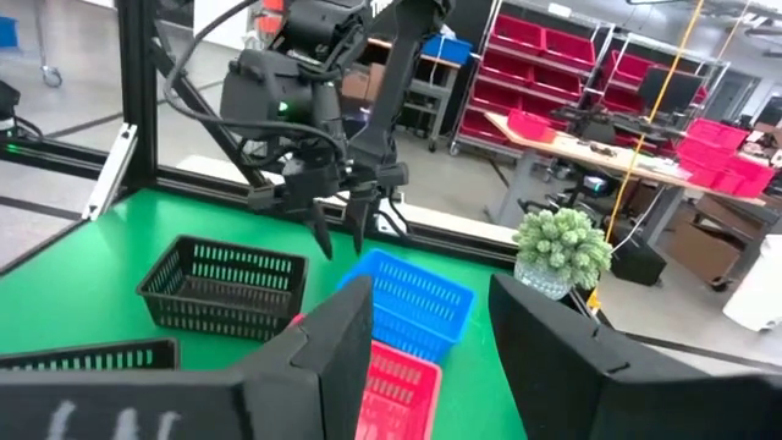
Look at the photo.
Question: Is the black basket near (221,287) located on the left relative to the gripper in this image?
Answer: yep

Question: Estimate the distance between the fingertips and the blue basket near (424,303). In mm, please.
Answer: ~428 mm

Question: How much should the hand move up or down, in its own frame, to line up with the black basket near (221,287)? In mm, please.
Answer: 182 mm down

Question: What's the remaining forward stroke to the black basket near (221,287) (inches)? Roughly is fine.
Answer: ~13 in

